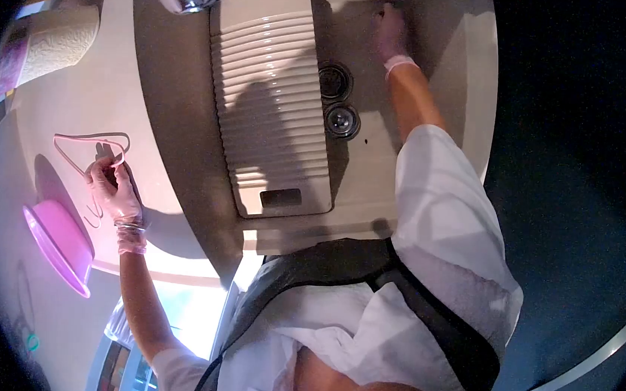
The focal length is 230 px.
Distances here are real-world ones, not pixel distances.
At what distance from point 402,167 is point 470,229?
111 millimetres

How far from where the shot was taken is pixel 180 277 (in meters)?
0.36

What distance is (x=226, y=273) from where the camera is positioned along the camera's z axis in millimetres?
398

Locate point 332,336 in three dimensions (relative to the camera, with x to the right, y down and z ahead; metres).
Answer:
(0.014, 0.115, 0.161)

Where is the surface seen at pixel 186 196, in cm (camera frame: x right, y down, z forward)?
(-18.5, 0.4, 30.0)

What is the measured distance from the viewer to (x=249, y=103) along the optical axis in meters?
0.38

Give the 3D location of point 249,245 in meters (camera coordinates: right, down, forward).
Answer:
(-0.132, 0.103, 0.454)

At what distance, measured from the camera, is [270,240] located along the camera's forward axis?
44.8 cm

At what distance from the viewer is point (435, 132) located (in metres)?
0.23

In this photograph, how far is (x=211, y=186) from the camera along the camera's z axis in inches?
14.29

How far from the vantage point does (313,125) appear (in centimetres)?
38.6

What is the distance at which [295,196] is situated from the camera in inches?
17.20

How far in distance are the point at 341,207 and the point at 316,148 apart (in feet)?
0.45

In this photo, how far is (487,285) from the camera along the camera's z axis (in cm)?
12.4
